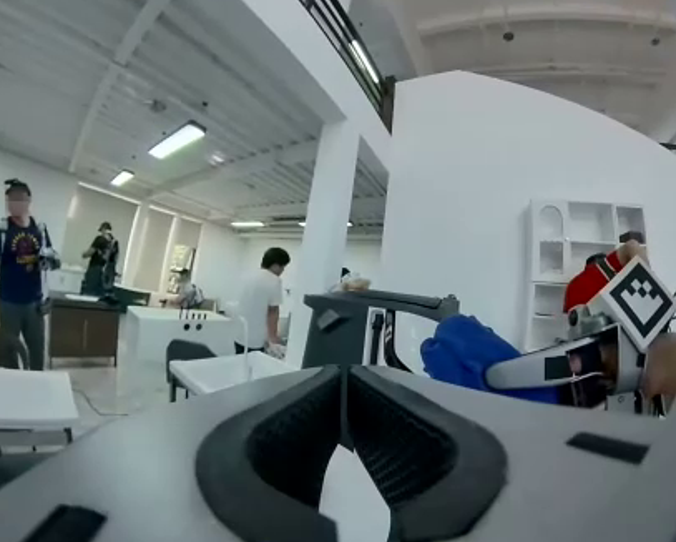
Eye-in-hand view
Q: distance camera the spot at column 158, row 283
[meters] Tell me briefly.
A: Close to 4.85 metres.
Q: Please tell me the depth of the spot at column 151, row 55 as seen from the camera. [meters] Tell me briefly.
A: 1.30 metres.
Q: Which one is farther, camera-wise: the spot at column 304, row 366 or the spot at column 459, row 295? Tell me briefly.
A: The spot at column 459, row 295 is the more distant one.
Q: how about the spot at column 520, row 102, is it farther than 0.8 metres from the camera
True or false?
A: True.
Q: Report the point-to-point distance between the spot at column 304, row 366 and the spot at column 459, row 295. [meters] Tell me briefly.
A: That's roughly 1.54 metres.
